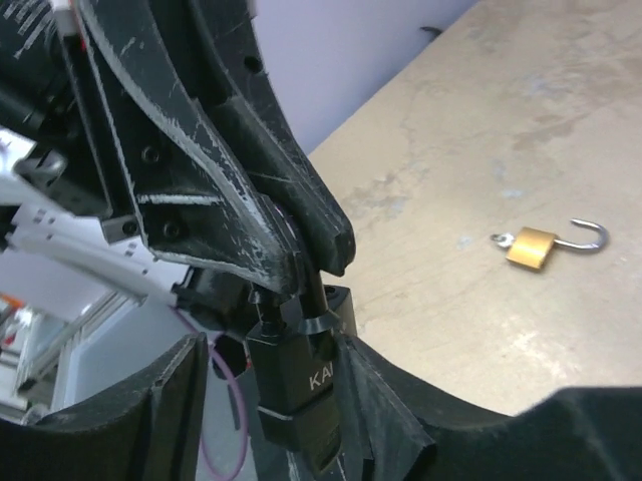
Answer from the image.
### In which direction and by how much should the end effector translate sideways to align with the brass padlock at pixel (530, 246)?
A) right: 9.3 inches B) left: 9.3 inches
A) right: 9.3 inches

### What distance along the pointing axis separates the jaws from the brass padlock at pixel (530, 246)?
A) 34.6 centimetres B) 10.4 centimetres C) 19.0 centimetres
C) 19.0 centimetres

